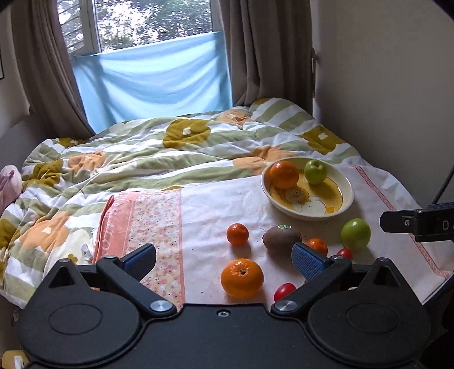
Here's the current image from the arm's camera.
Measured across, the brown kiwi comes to 4 centimeters.
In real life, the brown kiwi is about 6 centimeters long.
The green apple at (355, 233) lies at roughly 30 centimeters from the camera.
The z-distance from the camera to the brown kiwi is 31 centimeters.
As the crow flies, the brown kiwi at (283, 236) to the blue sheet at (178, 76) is 149 centimeters.
